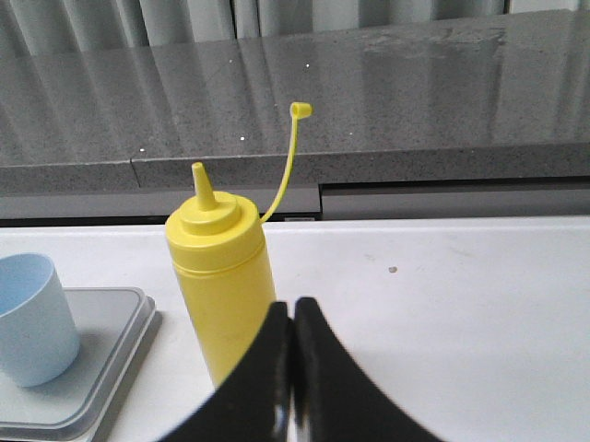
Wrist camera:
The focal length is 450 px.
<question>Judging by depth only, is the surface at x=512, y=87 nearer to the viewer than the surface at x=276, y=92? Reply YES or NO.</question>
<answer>YES</answer>
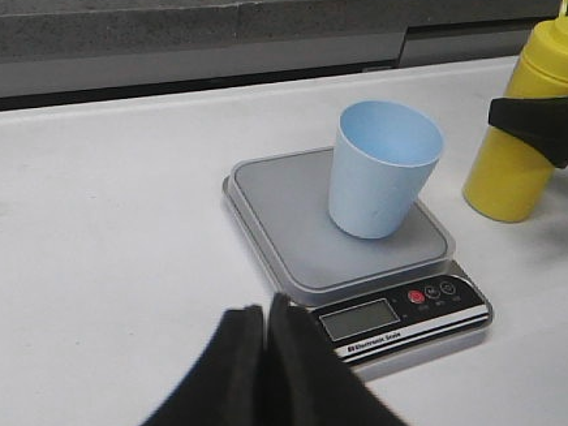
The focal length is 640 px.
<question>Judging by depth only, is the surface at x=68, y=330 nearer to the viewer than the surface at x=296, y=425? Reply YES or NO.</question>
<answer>NO</answer>
